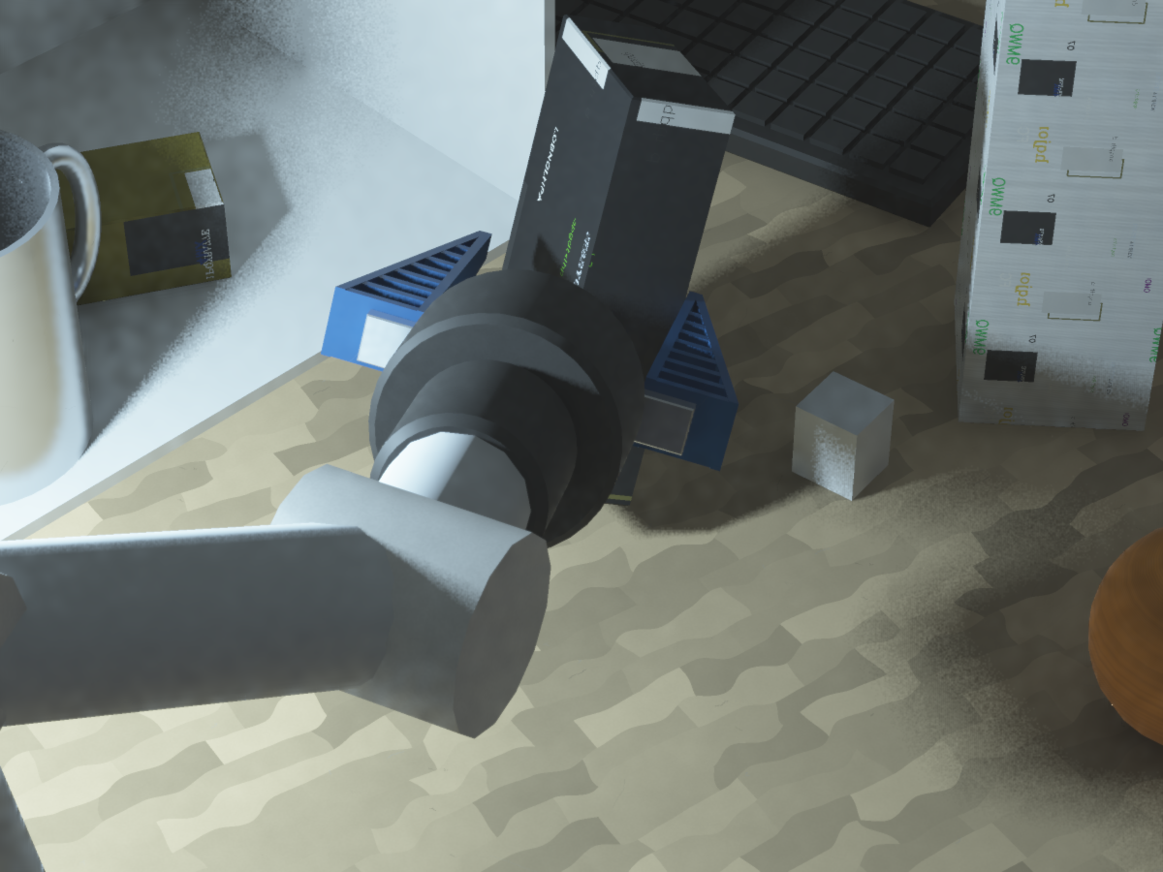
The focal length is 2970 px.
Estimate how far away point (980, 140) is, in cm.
109.9
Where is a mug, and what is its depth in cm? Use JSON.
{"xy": [43, 313], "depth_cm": 106.3}
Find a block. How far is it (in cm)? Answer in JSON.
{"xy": [842, 435], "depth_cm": 109.3}
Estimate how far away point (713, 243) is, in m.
1.226
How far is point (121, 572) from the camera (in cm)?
70.9
